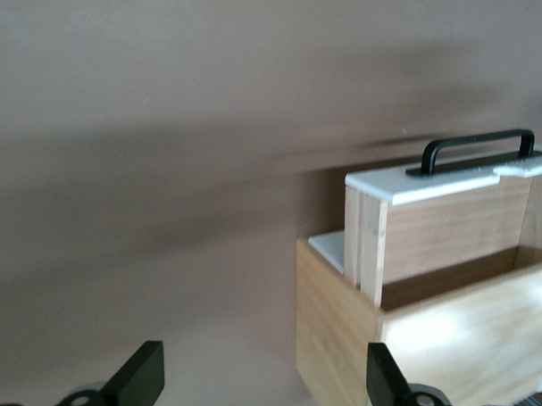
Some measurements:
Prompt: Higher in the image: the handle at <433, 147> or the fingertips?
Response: the handle at <433, 147>

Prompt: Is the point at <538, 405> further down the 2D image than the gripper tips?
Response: yes

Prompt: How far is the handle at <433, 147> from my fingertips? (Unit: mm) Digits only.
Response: 301

